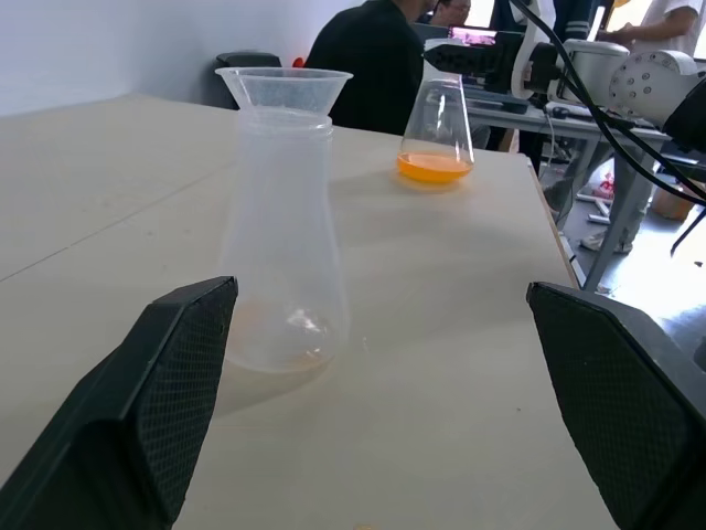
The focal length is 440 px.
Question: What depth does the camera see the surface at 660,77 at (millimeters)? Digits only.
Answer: 352

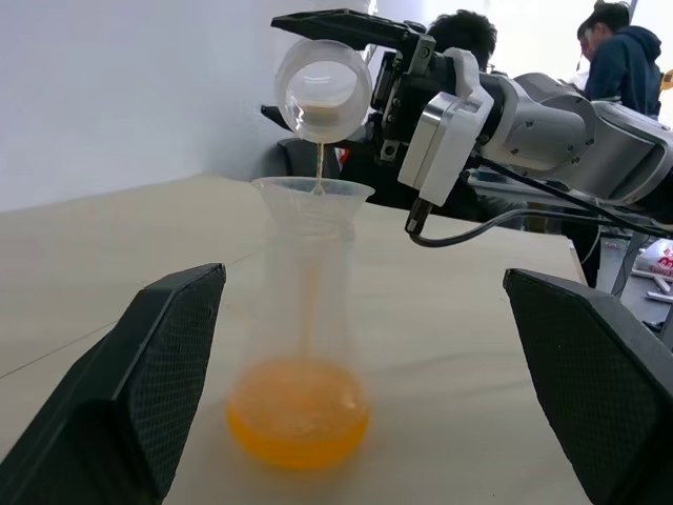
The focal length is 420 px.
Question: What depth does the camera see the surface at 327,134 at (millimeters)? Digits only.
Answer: 231

